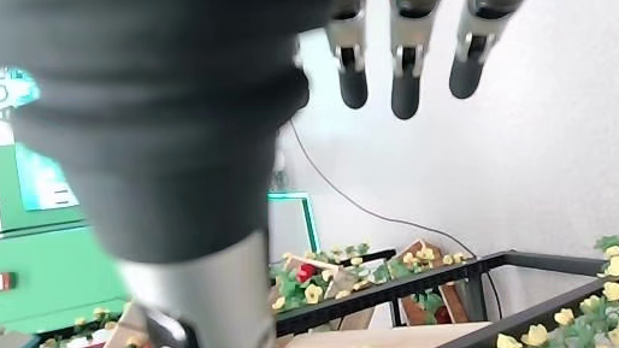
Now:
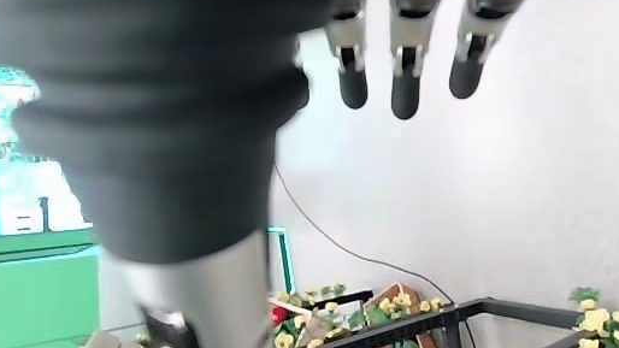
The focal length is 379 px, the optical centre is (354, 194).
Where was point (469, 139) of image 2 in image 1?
[492, 91]
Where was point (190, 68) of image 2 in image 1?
on the gripper
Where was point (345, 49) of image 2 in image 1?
on the gripper
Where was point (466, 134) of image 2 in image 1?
[489, 86]
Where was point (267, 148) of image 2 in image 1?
on the gripper
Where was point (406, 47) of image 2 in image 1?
on the gripper
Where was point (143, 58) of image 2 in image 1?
on the gripper
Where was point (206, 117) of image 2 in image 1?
on the gripper
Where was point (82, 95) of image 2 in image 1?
on the gripper
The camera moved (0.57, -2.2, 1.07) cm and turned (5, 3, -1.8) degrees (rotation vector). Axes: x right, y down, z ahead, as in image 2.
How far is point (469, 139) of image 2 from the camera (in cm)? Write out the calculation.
Match in image 1: (492, 91)
Lens distortion: small
Corrected for the turn = (492, 91) rotated by (-5, -3, 1.8) degrees = (470, 131)
Shift in y = 131 - 139 = -8 px, too small to triangulate
Estimated depth: about 105.2 cm
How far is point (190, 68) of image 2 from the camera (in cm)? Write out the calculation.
Match in image 1: it moves with the camera, so can't triangulate
Estimated depth: about 5.7 cm
